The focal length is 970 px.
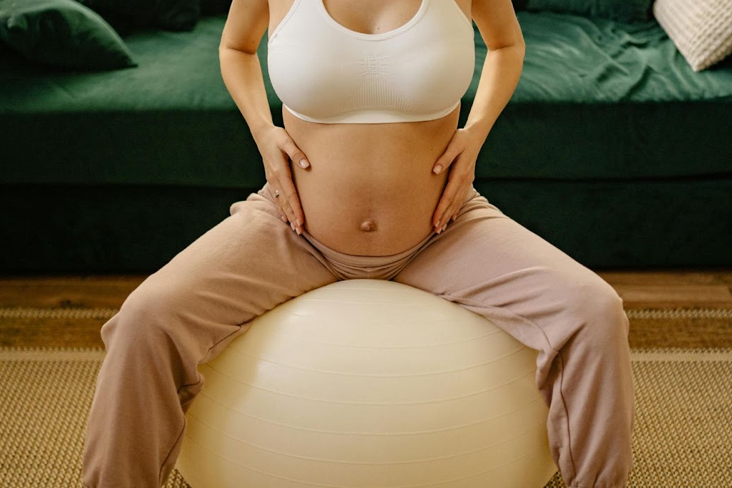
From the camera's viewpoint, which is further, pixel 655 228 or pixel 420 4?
pixel 655 228

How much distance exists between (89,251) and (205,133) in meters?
0.46

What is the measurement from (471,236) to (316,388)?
1.25 feet

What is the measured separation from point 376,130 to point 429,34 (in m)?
0.17

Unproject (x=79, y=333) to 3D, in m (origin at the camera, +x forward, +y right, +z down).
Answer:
(2.31, -0.68, 0.21)

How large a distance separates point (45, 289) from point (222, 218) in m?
0.50

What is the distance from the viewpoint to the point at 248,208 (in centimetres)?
170

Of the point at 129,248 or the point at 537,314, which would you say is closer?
the point at 537,314

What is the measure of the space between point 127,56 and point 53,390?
35.2 inches

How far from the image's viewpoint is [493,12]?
1.65m

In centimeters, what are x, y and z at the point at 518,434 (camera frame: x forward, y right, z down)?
(150, 24, 30)

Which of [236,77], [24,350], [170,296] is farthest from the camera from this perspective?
[24,350]

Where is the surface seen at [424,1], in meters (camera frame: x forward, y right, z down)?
(1.50, 0.09, -0.38)

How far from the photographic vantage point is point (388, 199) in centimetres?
159

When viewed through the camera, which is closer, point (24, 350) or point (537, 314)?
point (537, 314)

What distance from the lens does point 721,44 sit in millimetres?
2445

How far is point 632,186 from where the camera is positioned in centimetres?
241

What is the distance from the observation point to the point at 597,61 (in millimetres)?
2508

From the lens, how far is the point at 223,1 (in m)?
2.88

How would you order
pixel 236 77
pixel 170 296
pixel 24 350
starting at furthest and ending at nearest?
pixel 24 350, pixel 236 77, pixel 170 296

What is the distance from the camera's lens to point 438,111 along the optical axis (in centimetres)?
156

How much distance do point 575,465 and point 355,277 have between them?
0.48m

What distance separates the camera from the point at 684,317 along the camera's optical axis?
92.2 inches
